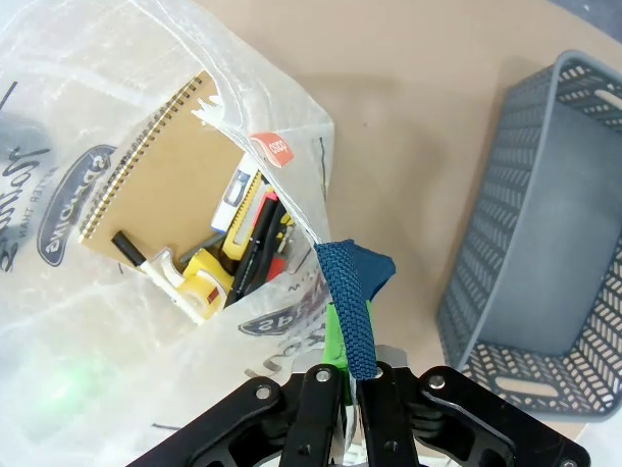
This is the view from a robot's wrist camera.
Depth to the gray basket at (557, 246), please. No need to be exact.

36 cm

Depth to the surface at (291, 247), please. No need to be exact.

37 cm

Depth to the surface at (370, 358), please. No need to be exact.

10 cm

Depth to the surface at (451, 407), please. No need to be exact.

9 cm

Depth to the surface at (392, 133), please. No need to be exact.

35 cm

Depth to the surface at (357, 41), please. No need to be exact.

33 cm

